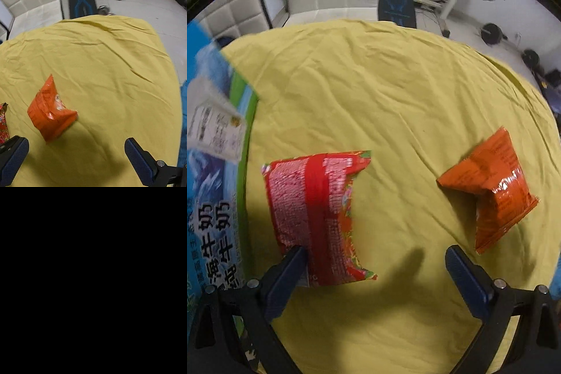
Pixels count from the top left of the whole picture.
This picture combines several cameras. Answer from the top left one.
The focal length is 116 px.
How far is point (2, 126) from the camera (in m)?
0.22
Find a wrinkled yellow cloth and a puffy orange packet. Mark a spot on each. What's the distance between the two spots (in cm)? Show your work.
Wrinkled yellow cloth: at (95, 57), depth: about 19.4 cm
Puffy orange packet: at (52, 113), depth: about 16.2 cm
Gap across the image: about 12.1 cm
Depth gap = 19.4 - 16.2 = 3.2 cm
Straight-line distance = sqrt(gap across the image^2 + depth gap^2) = sqrt(12.1^2 + 3.2^2) = 12.5 cm
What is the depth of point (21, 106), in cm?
21.8
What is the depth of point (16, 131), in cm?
21.6
